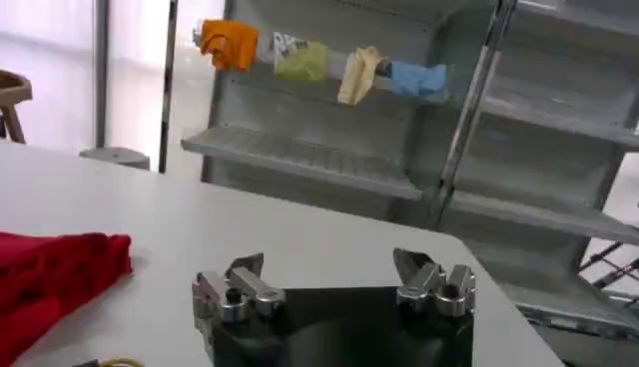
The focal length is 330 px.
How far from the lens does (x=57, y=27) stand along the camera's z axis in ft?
5.51

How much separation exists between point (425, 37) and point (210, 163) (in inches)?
44.21

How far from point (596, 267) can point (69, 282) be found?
2.11 metres

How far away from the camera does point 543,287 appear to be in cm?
145.4

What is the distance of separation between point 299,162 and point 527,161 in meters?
1.06

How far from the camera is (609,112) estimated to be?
4.475ft

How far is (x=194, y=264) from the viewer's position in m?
0.41

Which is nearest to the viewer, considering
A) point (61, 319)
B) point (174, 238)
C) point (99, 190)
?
point (61, 319)

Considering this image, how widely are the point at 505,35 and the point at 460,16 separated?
299mm

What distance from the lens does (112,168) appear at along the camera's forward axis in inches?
25.39

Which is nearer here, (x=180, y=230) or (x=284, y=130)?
(x=180, y=230)

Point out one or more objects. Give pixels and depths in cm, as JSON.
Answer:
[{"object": "shirt", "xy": [50, 274], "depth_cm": 29.3}]

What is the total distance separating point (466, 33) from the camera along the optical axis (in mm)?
1129

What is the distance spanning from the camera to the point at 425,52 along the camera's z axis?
1.44m

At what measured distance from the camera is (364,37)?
1.43m

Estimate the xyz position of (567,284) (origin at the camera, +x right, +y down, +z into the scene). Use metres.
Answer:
(1.131, 0.440, 1.516)

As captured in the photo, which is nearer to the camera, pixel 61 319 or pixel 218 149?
pixel 61 319

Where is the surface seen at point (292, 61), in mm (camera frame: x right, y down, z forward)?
(-105, -427, 1099)
